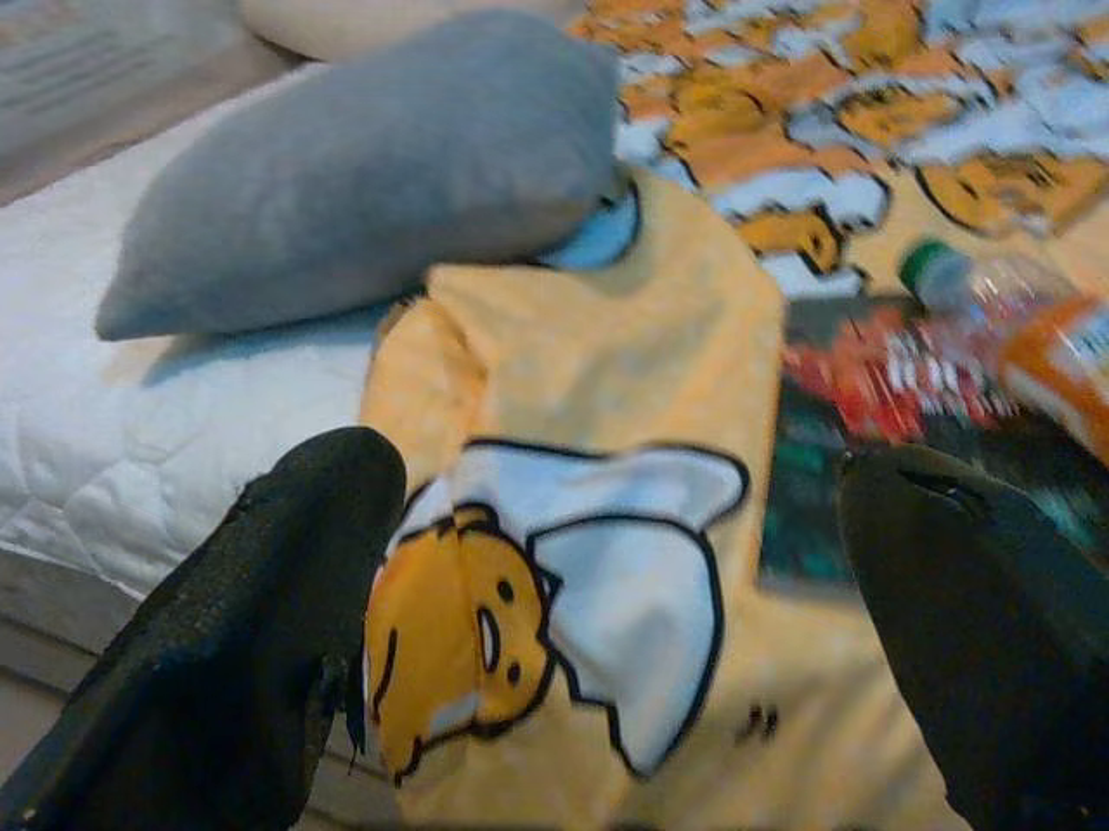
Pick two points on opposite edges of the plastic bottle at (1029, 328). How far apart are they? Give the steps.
Real size ≈ 5.5 cm
Opposite edges: (995, 377), (1065, 278)
Size in the image = √((1065 - 995)² + (377 - 278)²) = 121 px
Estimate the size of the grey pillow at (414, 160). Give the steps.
Real size ≈ 37.6 cm
Opposite edges: (124, 249), (613, 99)
Size in the image = √((613 - 124)² + (249 - 99)²) = 511 px
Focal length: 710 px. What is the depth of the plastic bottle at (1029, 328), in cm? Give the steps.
Distance from the camera = focal length · real size / size in the image = 710 · 5.5 / 121 = 32.3 cm
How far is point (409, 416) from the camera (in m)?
0.405
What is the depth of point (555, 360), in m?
0.371
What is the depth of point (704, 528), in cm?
31.9
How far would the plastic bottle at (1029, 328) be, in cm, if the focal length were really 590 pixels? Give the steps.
Distance from the camera = focal length · real size / size in the image = 590 · 5.5 / 121 = 26.8 cm
